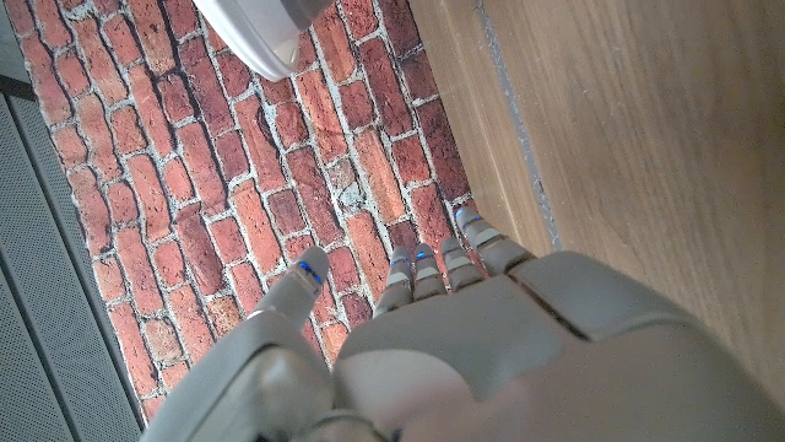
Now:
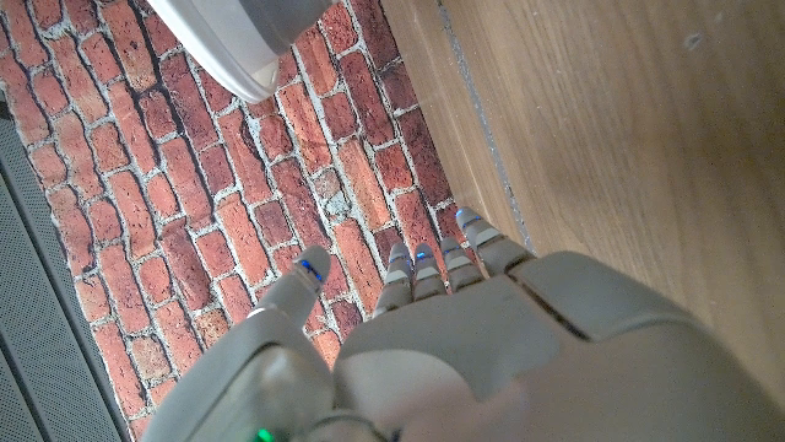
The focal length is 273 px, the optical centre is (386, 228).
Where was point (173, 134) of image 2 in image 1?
[190, 118]
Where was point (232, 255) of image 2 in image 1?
[245, 243]
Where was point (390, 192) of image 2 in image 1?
[406, 185]
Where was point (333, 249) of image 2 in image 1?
[345, 241]
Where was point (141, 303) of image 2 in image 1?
[155, 286]
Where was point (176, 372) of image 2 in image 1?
[186, 356]
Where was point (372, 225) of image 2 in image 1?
[386, 218]
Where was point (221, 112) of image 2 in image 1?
[238, 97]
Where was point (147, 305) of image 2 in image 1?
[161, 287]
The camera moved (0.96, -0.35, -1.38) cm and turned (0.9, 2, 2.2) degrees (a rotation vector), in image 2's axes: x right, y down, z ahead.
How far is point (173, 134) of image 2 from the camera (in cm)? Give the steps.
In image 1: (190, 118)
Lens distortion: small, but non-square pixels can throw off triangulation
Depth ≈ 57.9 cm
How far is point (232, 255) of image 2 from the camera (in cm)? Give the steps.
In image 1: (245, 243)
Lens distortion: small
Corrected for the turn = (245, 243) rotated by (-0.9, -2, -2.2) degrees = (233, 253)
Shift in y = 253 - 255 = -2 px, too small to triangulate
Depth ≈ 58.3 cm
